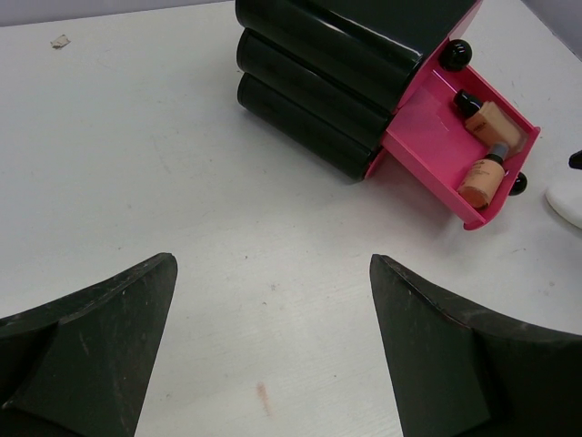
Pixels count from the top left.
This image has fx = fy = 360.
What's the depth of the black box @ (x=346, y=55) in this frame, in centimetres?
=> 32.3 centimetres.
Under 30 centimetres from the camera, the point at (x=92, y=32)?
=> Nope.
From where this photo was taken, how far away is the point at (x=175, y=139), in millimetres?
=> 460 millimetres.
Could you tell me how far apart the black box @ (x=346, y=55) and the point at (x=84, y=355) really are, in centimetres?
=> 31.9 centimetres.
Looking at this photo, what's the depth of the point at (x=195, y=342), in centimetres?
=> 35.3 centimetres.
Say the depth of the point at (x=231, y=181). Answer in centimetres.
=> 44.0 centimetres.
